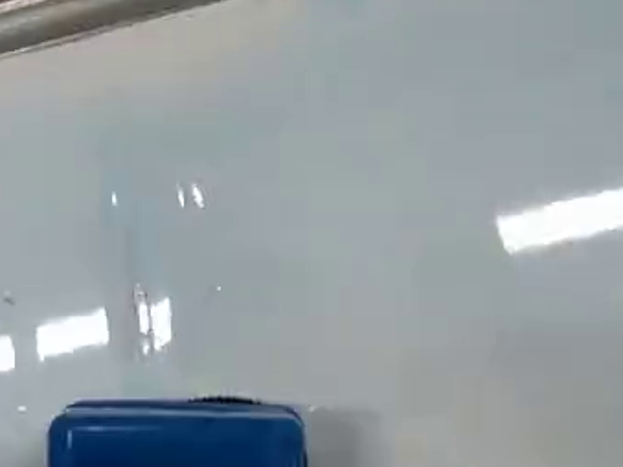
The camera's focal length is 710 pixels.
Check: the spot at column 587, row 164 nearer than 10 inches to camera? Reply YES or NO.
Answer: YES
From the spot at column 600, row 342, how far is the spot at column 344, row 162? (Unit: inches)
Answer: Estimated: 2.8 inches.
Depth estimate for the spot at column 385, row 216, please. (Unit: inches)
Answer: Roughly 6.8 inches from the viewpoint.
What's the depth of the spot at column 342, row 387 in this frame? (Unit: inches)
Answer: Roughly 6.6 inches from the viewpoint.
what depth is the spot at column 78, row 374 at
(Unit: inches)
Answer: It's roughly 6.8 inches from the lens.
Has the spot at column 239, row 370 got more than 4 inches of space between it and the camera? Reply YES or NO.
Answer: YES
